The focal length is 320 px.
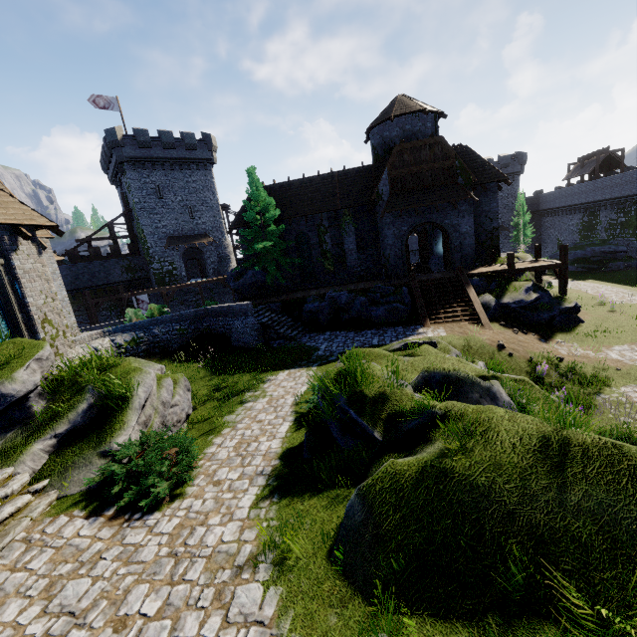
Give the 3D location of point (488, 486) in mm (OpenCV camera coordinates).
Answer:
(2329, 2302, 4371)

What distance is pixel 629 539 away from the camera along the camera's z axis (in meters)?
3.63

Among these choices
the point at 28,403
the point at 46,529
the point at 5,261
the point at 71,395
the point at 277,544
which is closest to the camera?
the point at 277,544

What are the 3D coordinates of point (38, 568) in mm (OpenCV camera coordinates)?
(-4529, 4046, 5148)

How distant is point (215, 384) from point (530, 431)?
468 inches

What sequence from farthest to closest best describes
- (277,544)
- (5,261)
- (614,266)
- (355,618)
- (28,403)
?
(614,266), (5,261), (28,403), (277,544), (355,618)

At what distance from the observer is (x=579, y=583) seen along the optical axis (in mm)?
3494

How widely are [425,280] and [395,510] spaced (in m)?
18.1

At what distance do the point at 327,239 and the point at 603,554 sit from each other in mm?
24818

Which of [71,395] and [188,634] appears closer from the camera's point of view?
[188,634]

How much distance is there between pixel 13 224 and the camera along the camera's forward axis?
40.3 feet

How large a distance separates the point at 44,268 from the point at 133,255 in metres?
27.6

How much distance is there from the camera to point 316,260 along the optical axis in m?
27.2

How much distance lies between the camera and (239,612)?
4.15 m

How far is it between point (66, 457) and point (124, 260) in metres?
35.8

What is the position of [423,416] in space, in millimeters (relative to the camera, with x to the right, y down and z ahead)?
(2064, 1927, 6262)

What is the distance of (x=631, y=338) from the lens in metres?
16.8

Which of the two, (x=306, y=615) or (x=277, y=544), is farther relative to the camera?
(x=277, y=544)

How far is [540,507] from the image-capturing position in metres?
4.03

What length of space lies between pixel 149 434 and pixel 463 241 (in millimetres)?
22104

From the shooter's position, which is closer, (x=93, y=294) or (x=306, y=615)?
(x=306, y=615)

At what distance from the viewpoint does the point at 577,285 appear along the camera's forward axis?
30.2m

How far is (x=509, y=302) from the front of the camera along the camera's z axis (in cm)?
1816
